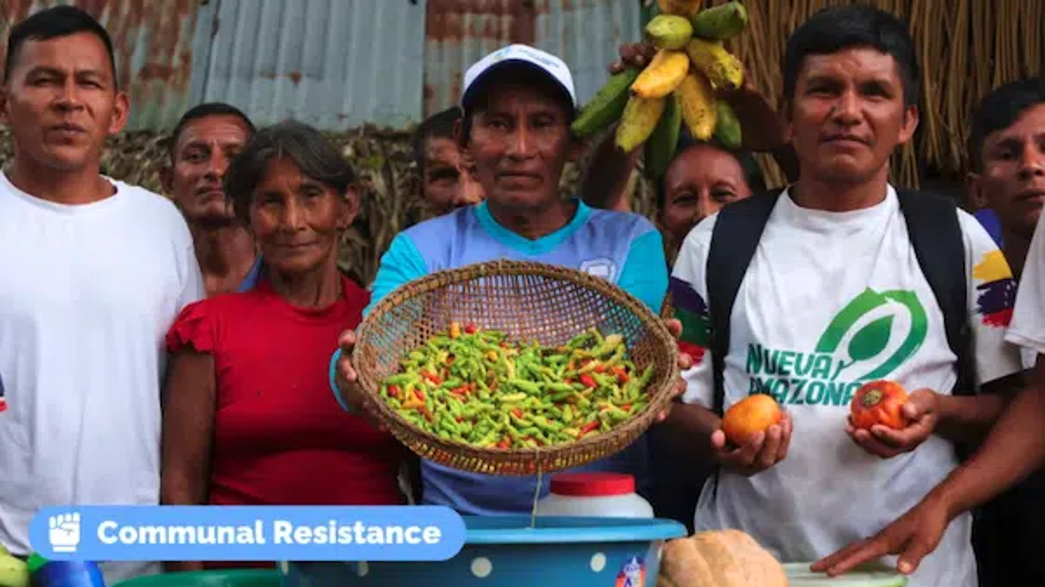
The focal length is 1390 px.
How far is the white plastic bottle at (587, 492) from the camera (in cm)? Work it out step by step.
Edges: (534, 507), (652, 509)
Real size ~ 20.4 cm
Size in the image = sqrt((652 - 534)**2 + (509 - 507)**2) = 118 px
Distance = focal length * real size / size in the image = 1390 * 20.4 / 118 = 240.3 cm
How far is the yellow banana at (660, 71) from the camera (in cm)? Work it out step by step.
Edges: (682, 51), (644, 98)
Real size ~ 14.1 cm
Size in the image = sqrt((682 - 644)**2 + (98 - 51)**2) = 60 px
Distance = focal length * real size / size in the image = 1390 * 14.1 / 60 = 326.6 cm
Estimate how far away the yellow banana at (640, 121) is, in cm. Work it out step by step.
Edges: (652, 97), (625, 152)
Real size ~ 14.6 cm
Size in the image = sqrt((652 - 625)**2 + (152 - 97)**2) = 61 px
Distance = focal length * real size / size in the image = 1390 * 14.6 / 61 = 332.7 cm
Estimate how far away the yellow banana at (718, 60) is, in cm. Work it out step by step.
Edges: (692, 38), (740, 86)
Real size ~ 16.2 cm
Size in the image = sqrt((740 - 692)**2 + (86 - 38)**2) = 68 px
Distance = focal length * real size / size in the image = 1390 * 16.2 / 68 = 331.1 cm
